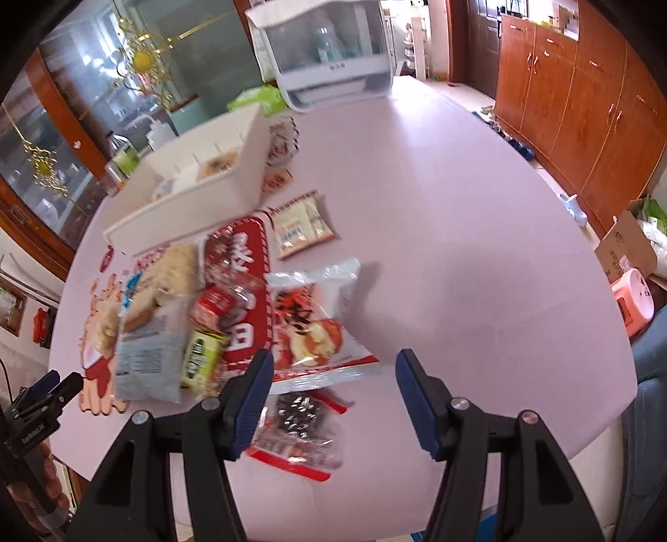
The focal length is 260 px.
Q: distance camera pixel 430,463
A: 16.8cm
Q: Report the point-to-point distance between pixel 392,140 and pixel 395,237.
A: 21.5cm
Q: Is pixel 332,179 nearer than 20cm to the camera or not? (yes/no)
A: no
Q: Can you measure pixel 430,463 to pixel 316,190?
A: 32.8cm
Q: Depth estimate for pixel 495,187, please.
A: 28.7cm
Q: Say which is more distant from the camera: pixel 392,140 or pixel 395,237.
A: pixel 392,140
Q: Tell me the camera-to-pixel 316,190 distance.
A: 31.2cm
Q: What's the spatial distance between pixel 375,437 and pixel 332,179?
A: 32.6cm
